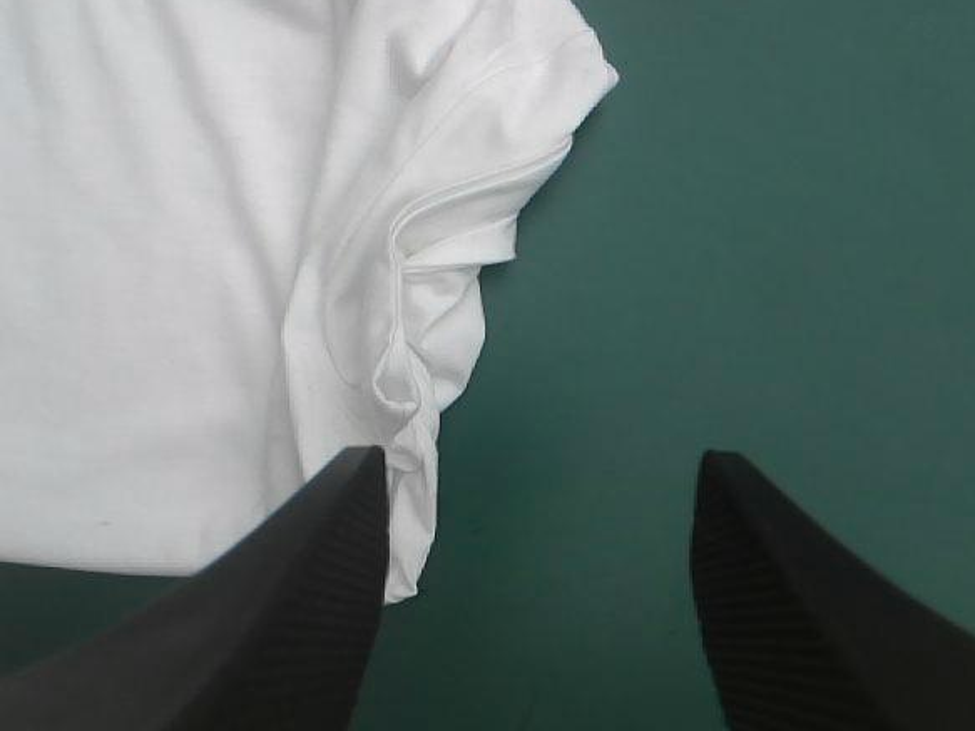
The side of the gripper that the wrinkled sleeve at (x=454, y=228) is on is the left.
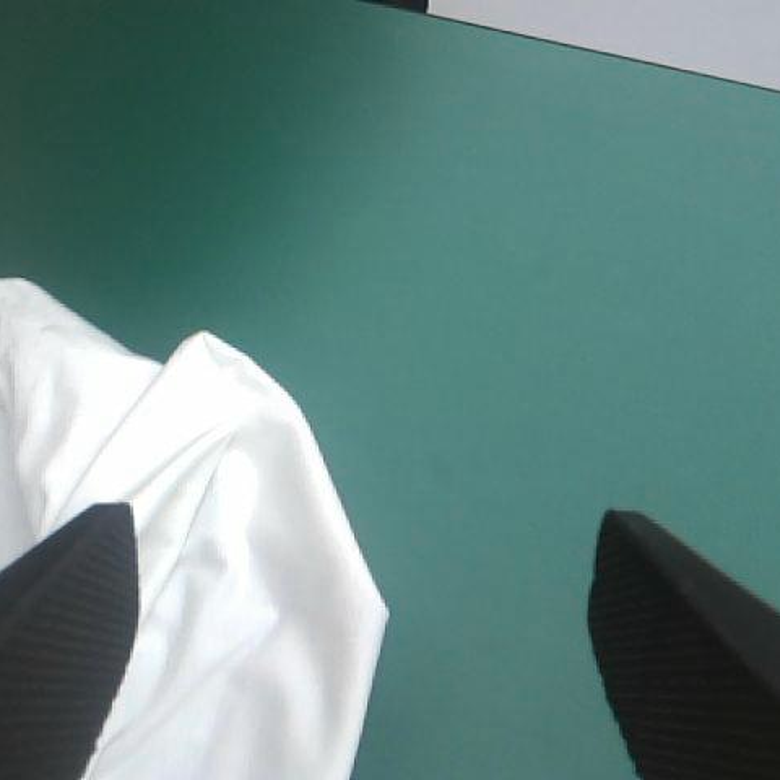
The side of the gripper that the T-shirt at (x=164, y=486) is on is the left.
